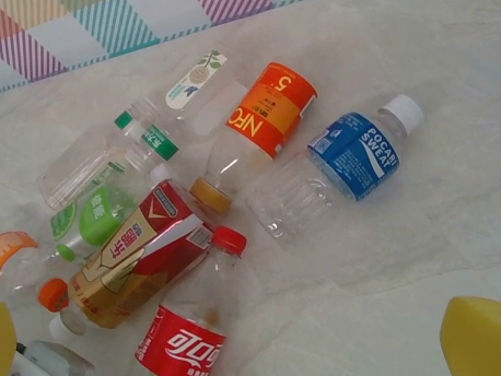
### Longest visible extent of the bottle @ (353, 155)?
16.5 cm

### I'm curious how wide the bottle @ (353, 155) is.
5.9 cm

### How much distance separates the camera from the red cap @ (228, 239)?
36.6 cm

### Could you estimate how far the bottle @ (353, 155) is from the camera?
33.3 cm

